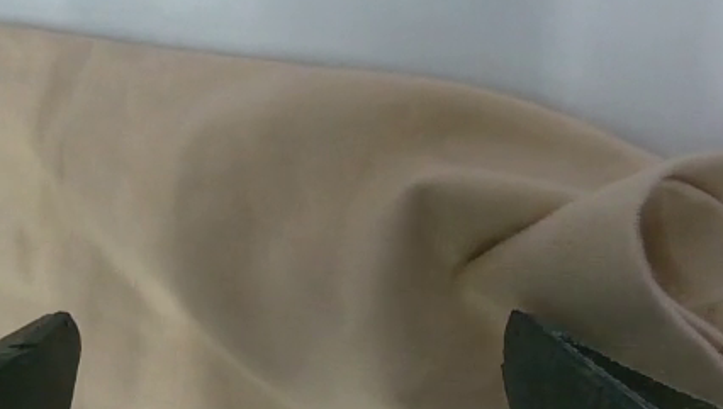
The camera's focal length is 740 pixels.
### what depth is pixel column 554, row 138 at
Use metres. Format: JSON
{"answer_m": 0.161}

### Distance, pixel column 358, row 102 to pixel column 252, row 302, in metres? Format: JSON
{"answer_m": 0.051}

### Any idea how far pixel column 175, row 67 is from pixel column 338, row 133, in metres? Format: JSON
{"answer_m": 0.047}

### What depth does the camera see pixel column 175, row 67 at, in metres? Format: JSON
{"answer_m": 0.177}

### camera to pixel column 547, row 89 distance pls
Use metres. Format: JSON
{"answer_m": 0.168}

